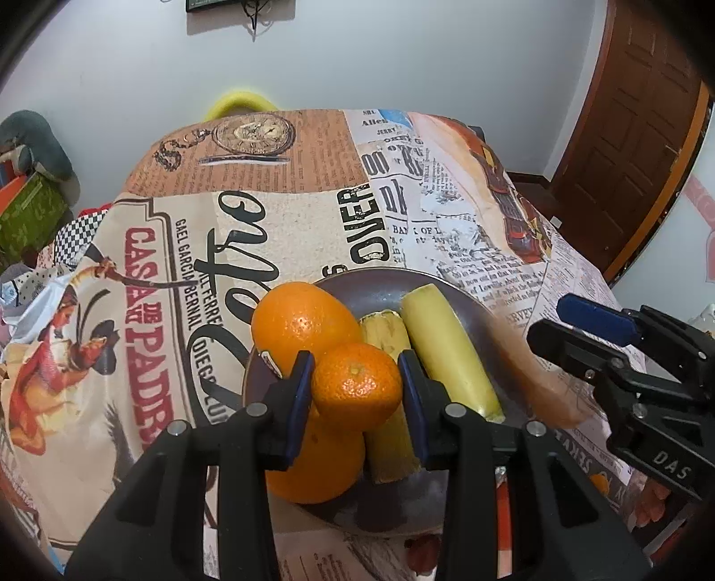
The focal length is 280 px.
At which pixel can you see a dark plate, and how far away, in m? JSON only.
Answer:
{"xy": [389, 286], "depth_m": 0.214}

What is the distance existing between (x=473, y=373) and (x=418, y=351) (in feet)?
0.129

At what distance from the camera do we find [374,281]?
0.705ft

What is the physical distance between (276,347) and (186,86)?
1.172 metres

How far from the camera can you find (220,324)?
0.195 meters

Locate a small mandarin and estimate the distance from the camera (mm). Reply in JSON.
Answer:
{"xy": [356, 386], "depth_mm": 95}

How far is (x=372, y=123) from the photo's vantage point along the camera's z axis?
1.324 ft

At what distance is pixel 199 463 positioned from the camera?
0.189 feet

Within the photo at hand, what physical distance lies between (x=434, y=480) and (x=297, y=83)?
1229 millimetres

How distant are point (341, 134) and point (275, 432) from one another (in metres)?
0.423

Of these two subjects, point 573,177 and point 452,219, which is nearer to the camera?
point 452,219

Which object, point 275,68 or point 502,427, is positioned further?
point 275,68

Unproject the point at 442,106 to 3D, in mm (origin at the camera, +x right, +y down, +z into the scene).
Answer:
(422, -909, 1109)

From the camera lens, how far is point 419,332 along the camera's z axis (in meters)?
0.177

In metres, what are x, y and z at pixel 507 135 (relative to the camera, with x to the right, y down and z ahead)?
(0.933, -0.953, 1.334)

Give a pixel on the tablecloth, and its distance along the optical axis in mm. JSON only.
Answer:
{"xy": [277, 223], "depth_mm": 280}

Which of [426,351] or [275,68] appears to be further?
[275,68]

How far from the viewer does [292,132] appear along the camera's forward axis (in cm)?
37.3

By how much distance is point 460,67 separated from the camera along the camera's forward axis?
3.067 ft

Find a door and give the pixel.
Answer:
(634, 133)

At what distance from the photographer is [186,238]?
0.247 meters
